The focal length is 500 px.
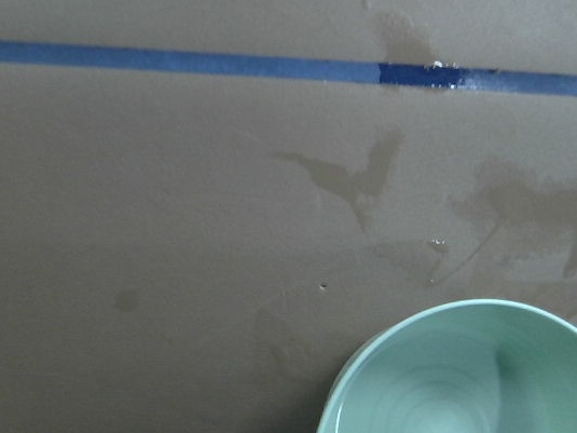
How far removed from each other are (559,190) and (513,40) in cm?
7.2

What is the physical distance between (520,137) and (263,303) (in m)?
0.137

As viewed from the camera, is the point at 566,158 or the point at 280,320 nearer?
the point at 280,320

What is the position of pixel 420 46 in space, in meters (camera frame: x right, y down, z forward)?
(0.059, -0.076, 0.229)

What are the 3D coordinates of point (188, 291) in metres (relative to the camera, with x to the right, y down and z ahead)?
(-0.042, 0.031, 0.208)

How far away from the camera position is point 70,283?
0.203 meters

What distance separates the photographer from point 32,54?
21.1cm

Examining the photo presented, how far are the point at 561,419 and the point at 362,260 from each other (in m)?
0.098

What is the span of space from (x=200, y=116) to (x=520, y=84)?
14.6 cm

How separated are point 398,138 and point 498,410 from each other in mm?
122

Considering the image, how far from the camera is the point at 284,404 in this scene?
20.7 cm

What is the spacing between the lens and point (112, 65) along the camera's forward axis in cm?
21.4

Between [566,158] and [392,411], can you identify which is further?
[566,158]

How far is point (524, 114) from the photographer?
23.1 cm

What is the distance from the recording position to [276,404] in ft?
0.679

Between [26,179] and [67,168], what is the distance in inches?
0.67

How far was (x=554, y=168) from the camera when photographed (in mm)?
230

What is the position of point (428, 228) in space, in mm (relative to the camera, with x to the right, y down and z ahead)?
(61, 5, 221)

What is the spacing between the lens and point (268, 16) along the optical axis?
0.223 metres

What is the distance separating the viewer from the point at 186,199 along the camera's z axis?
212 mm
